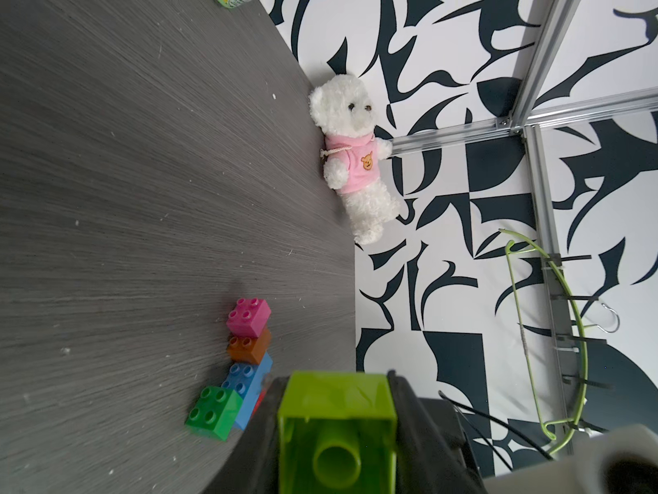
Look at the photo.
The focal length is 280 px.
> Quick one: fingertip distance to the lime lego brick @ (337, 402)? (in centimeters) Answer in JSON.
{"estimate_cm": 2.0}
